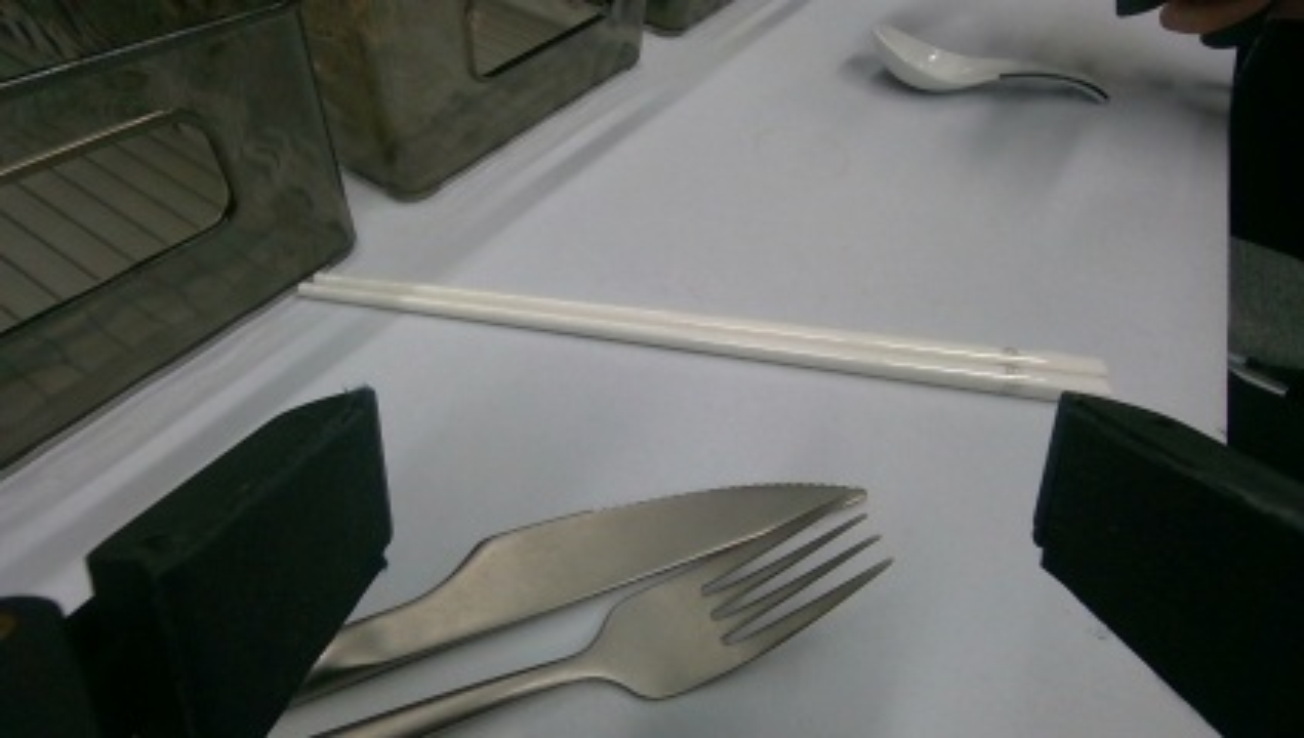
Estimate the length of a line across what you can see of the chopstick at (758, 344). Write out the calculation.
Physical size ≈ 25.4 cm
Edge pixels: (299, 295), (1106, 382)
Size in pixels = √((1106 - 299)² + (382 - 295)²) = 812 px
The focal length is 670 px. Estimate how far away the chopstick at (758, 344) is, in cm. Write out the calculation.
Depth = focal length · physical size / size in pixels = 670 · 25.4 / 812 = 21.0 cm
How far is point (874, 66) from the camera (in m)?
0.342
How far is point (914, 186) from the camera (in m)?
0.275
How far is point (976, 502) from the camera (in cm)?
17.9
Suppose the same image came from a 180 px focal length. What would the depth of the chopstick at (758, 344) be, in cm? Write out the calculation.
Depth = focal length · physical size / size in pixels = 180 · 25.4 / 812 = 5.6 cm
